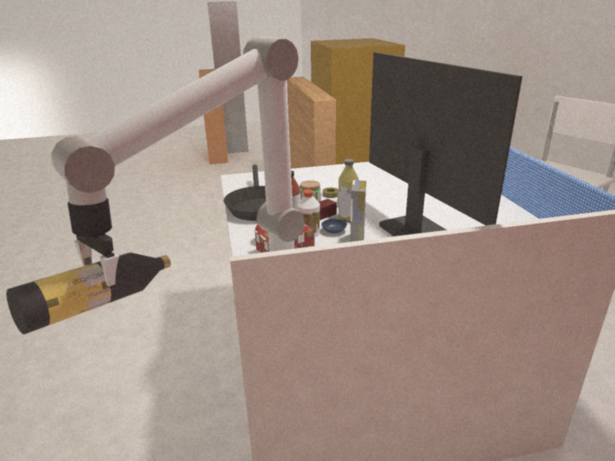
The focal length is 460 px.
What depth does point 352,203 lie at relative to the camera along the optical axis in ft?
4.412

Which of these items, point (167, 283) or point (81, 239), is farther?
point (167, 283)

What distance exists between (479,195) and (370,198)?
58.5cm

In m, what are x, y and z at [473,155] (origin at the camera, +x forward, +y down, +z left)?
(1.179, -0.190, -0.422)

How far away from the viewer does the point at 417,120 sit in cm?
135.7

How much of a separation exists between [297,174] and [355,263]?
0.973m

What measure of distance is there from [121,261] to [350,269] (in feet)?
1.648

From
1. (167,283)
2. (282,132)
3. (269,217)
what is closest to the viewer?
(282,132)

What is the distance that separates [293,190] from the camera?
148.8 cm

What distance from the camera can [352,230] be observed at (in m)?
1.384

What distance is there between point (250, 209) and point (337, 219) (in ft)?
1.093

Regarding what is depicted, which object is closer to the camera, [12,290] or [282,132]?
[12,290]

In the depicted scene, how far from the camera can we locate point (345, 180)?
4.932ft

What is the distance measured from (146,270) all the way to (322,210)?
0.721 metres

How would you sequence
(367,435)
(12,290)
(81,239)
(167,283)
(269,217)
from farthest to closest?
(167,283) → (367,435) → (269,217) → (81,239) → (12,290)

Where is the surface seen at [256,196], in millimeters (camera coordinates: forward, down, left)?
(1751, -129, 193)

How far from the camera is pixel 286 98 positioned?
3.458 feet

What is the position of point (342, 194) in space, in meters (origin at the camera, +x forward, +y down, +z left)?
(1.529, -0.118, -0.115)

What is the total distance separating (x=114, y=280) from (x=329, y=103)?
5.528 feet

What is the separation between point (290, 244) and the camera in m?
1.212

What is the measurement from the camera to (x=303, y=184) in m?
1.620

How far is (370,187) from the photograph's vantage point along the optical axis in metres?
1.836

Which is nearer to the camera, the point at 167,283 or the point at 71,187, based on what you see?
the point at 71,187
